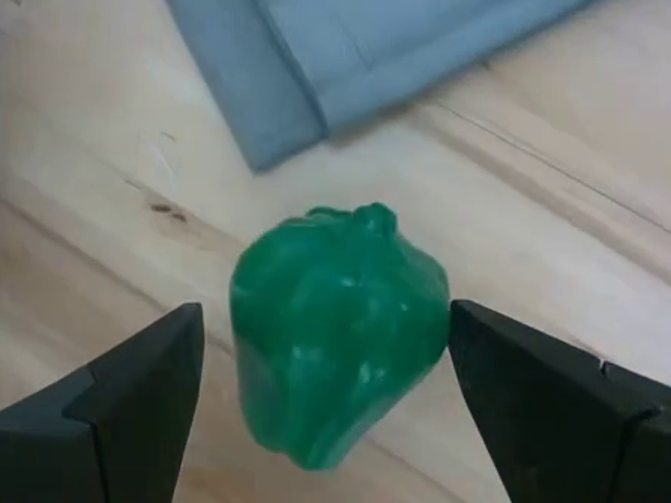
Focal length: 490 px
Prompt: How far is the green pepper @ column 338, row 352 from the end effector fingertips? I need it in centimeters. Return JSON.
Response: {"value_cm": 1.9}

